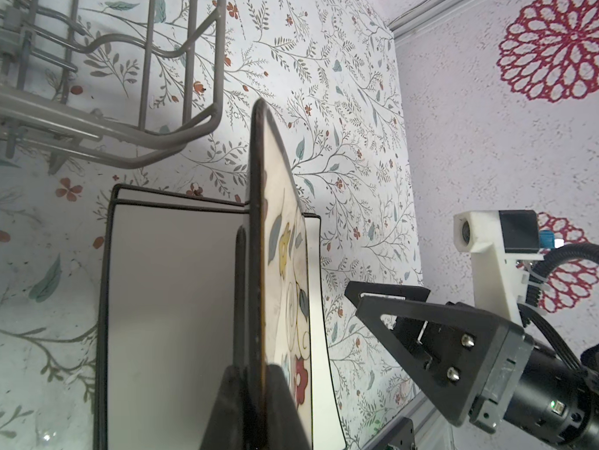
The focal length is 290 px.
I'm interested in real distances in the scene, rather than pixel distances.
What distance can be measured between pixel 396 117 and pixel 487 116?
0.177m

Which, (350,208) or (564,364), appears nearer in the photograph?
(564,364)

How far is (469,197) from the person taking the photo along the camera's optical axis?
2.196 feet

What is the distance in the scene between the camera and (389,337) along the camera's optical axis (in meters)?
0.215

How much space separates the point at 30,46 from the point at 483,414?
14.13 inches

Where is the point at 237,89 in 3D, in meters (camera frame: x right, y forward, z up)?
(-0.066, 0.295, 0.133)

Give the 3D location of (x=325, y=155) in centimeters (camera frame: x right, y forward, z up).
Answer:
(3.3, 41.4, 9.0)

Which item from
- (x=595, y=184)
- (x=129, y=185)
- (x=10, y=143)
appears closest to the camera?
(x=10, y=143)

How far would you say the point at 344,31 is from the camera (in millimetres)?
509

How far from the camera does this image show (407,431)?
0.484 metres

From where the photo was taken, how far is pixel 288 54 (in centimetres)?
37.4

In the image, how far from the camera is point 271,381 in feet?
0.274

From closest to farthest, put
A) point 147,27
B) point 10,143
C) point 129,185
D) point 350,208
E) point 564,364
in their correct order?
1. point 10,143
2. point 129,185
3. point 147,27
4. point 564,364
5. point 350,208

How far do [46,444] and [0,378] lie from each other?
0.044 meters

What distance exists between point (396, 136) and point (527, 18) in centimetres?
30.6

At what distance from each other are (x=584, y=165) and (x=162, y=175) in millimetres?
685

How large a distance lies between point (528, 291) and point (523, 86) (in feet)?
1.730

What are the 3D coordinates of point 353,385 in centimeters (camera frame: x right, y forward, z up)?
(6.6, 40.1, -19.4)

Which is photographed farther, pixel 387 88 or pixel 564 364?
pixel 387 88

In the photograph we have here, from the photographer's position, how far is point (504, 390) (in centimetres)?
20.8

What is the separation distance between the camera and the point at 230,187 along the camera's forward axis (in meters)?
0.272

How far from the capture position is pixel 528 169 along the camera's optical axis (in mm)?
613
